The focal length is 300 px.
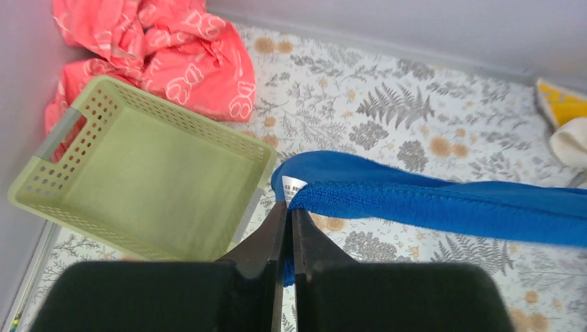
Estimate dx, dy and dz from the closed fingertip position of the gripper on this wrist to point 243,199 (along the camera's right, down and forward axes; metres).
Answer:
(-0.082, 0.031, 0.337)

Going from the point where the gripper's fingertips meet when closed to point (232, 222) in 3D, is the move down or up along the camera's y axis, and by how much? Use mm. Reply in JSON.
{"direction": "down", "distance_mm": 66}

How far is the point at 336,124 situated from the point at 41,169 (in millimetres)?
452

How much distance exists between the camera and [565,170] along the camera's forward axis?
0.57 m

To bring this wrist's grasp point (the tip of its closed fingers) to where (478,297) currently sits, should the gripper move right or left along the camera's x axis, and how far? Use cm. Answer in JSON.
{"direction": "right", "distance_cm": 2.2}

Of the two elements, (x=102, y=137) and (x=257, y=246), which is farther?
(x=102, y=137)

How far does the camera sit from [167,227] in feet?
1.51

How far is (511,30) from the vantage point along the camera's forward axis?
1.737 ft

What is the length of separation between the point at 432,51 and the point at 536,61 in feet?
0.67

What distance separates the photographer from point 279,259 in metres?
0.09

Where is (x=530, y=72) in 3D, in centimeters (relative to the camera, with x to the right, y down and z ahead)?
(49.5, -20.3, 61.9)

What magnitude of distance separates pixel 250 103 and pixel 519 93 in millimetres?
556

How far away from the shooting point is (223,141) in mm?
478

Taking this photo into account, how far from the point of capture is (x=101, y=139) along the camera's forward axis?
0.48 m

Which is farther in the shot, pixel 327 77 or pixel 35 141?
pixel 327 77

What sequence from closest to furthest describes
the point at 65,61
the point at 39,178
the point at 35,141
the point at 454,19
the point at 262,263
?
1. the point at 262,263
2. the point at 39,178
3. the point at 35,141
4. the point at 65,61
5. the point at 454,19

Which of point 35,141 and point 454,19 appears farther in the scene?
point 454,19

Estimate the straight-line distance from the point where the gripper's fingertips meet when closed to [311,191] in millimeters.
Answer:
14

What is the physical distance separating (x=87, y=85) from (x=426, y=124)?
0.57 m

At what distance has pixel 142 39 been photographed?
438 mm

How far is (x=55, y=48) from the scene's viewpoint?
0.44 metres

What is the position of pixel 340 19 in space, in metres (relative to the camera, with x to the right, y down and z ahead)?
(0.088, -0.287, 0.567)

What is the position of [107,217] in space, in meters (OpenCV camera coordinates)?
(-0.288, 0.075, 0.454)

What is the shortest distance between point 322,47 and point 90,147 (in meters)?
0.45

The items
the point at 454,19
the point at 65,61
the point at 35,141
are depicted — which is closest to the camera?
the point at 35,141

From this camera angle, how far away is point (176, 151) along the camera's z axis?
1.627ft

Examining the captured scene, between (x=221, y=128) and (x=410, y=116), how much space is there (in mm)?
358
